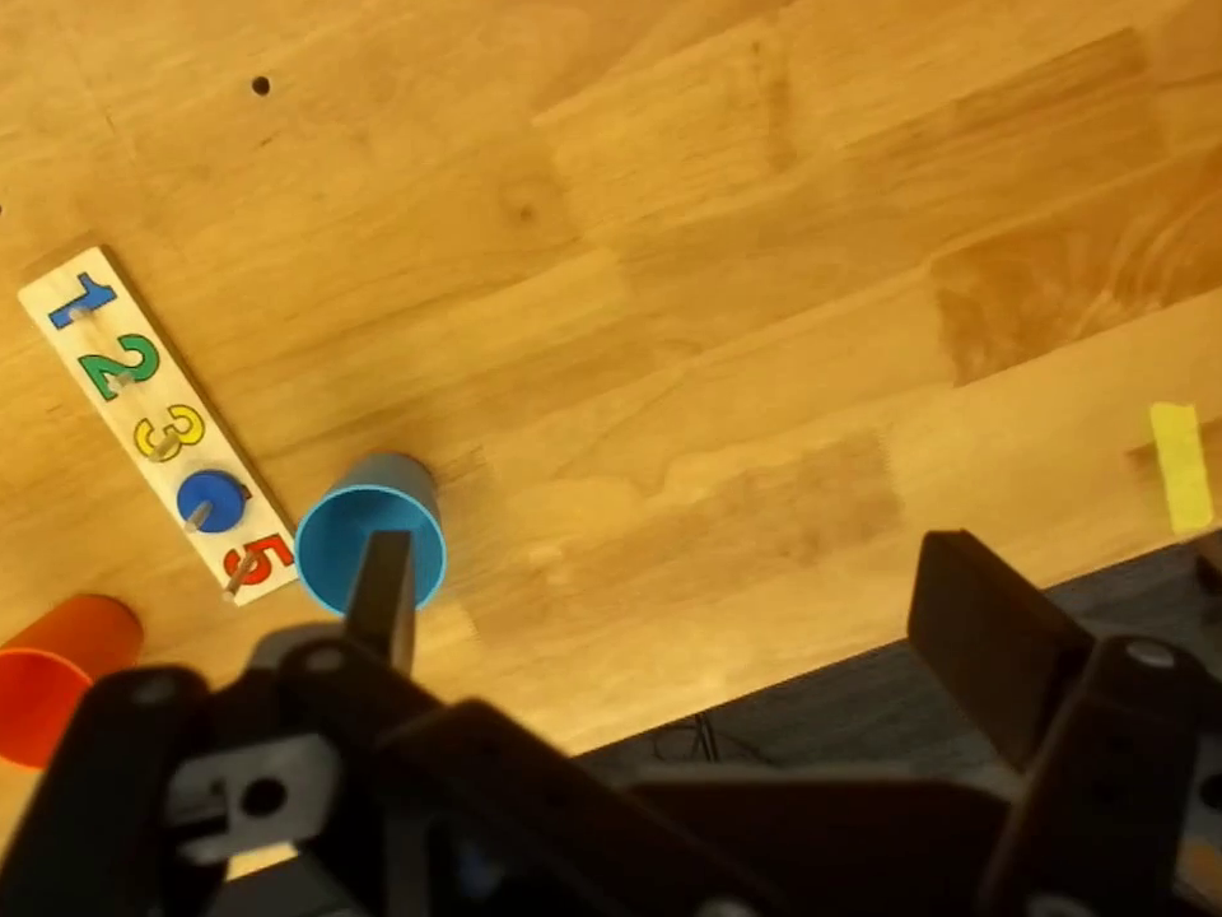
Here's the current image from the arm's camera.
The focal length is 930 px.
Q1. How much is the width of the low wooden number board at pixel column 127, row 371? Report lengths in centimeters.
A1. 5.5

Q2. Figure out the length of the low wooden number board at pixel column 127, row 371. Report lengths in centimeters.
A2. 21.6

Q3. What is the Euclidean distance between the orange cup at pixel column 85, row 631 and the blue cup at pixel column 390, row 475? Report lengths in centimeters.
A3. 20.1

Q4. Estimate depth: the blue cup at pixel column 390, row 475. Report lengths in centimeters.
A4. 49.9

